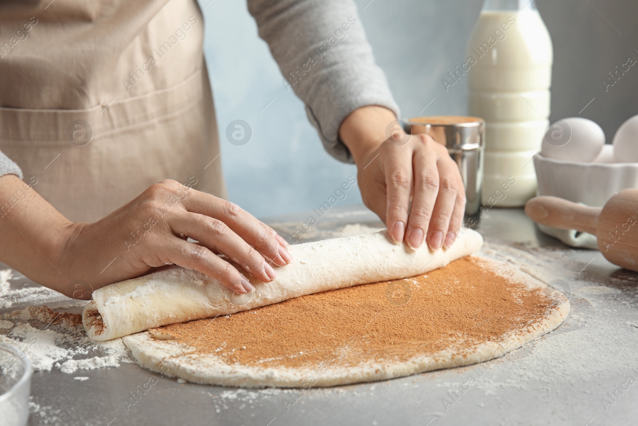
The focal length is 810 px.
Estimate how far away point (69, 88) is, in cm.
65.1
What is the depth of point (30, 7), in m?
0.63
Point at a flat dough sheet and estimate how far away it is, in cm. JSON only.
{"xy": [343, 371], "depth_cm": 49.2}
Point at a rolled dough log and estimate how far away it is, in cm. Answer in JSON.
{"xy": [290, 284], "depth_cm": 57.2}
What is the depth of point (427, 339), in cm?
52.3
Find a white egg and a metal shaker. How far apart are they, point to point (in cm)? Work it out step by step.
White egg: at (573, 140), depth ~ 72.6 cm
Metal shaker: at (459, 149), depth ~ 73.6 cm
Difference across the image ~ 10.1 cm
Depth difference = 73.6 - 72.6 = 1.0 cm
Distance = sqrt(difference across the image**2 + depth difference**2) = sqrt(10.1**2 + 1.0**2) = 10.1 cm
